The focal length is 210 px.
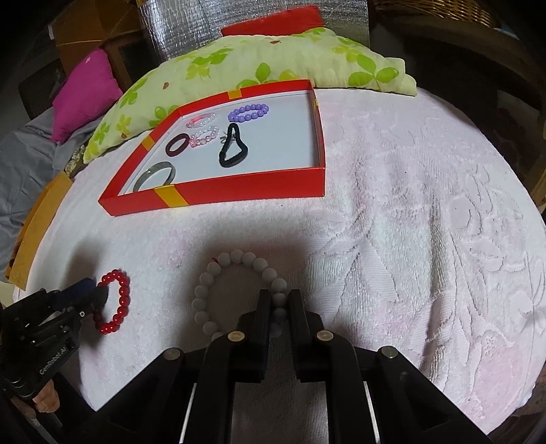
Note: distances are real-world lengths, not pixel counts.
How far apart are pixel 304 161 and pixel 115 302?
226mm

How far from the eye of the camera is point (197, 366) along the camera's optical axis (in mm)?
65

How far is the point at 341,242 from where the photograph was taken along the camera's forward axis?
5.57 inches

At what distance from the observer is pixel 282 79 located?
1.029 ft

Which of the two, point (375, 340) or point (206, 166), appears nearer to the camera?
point (375, 340)

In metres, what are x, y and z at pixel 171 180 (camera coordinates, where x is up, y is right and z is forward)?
(0.069, -0.121, 0.212)

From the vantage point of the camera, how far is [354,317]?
11.3cm

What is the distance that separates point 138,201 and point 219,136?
0.137m

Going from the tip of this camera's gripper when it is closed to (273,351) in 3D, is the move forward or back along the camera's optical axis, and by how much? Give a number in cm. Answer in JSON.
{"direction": "back", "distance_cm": 1.8}

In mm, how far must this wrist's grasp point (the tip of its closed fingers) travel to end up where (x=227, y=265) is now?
45

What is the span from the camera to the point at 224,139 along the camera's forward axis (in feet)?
0.787

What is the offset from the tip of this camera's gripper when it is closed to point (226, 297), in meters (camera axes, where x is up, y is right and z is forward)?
(-0.001, -0.035, 0.004)

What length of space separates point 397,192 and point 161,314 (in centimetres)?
22.1

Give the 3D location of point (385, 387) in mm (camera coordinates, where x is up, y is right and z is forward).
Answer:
(-48, 36, 50)

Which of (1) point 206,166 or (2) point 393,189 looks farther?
(1) point 206,166

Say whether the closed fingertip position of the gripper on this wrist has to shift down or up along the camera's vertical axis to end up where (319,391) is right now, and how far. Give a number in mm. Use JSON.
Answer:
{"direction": "down", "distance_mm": 49}

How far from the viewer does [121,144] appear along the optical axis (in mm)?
394

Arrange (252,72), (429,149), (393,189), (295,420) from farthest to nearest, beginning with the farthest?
(252,72) > (429,149) > (393,189) > (295,420)

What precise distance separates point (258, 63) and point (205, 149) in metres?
0.241

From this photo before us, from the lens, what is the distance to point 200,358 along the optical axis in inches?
2.73

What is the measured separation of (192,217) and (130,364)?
141 mm

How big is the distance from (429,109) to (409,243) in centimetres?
35.0

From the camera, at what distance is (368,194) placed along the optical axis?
0.532 feet

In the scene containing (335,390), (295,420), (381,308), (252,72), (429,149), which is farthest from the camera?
(252,72)

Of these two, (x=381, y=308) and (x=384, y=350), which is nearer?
(x=384, y=350)

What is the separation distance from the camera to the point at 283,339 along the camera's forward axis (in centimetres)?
11.4

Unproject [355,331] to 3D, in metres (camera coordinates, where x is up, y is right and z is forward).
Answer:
(-0.053, 0.046, 0.109)
